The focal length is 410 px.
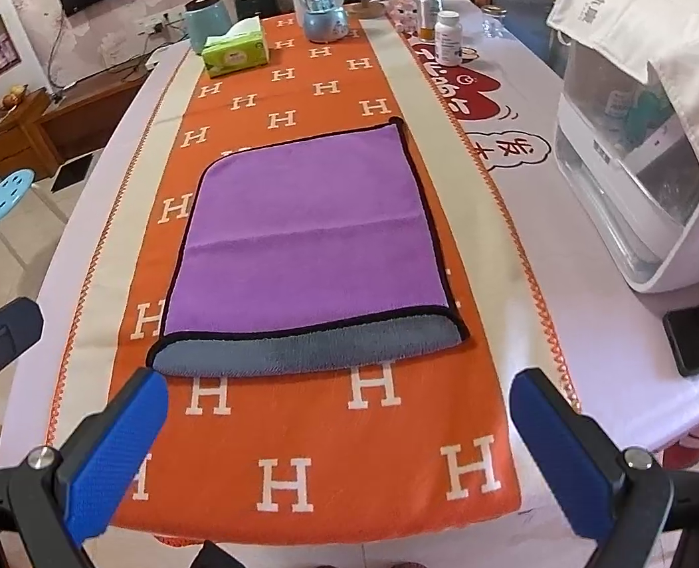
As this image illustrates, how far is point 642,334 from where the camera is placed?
0.332 meters

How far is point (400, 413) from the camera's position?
1.073ft

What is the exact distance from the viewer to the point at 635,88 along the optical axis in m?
0.329

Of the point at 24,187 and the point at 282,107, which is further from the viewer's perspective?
the point at 24,187

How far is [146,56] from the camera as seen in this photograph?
195.5 centimetres

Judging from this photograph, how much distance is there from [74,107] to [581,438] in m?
2.616

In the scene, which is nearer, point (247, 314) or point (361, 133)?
point (247, 314)

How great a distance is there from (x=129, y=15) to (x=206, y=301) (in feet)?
7.876

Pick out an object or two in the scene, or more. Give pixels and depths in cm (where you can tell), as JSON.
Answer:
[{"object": "tissue box", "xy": [238, 50], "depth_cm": 70.7}, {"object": "white covered appliance", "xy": [688, 140]}]

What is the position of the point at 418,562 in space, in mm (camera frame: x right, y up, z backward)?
(173, -692, -825)

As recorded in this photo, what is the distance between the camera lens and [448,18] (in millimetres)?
591

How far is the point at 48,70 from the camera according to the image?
6.149ft

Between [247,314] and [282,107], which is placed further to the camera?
[282,107]

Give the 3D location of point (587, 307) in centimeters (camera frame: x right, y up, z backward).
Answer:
(24.0, -2.8, -36.0)

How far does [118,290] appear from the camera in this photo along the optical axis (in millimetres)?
436

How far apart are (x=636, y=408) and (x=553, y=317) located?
125mm

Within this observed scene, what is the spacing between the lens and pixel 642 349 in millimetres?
323

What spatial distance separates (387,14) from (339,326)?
0.883m
